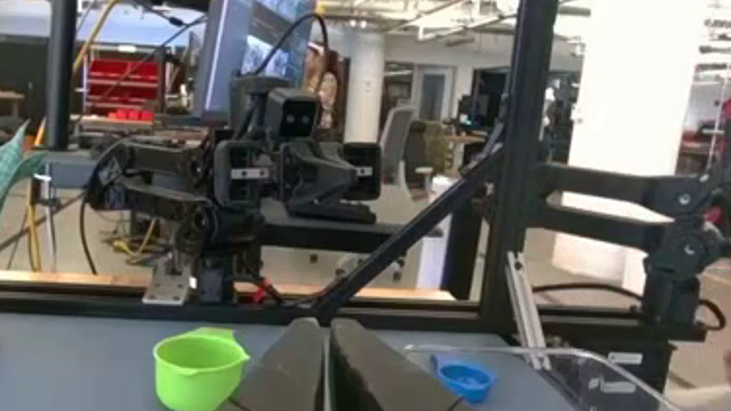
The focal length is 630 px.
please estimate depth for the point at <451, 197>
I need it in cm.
79.9 cm

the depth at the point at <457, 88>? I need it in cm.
499.2 cm

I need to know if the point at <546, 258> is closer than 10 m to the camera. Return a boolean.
true

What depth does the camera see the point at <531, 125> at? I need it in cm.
79.6 cm

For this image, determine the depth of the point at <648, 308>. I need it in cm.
89.3 cm

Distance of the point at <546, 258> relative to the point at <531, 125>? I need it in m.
3.595 m

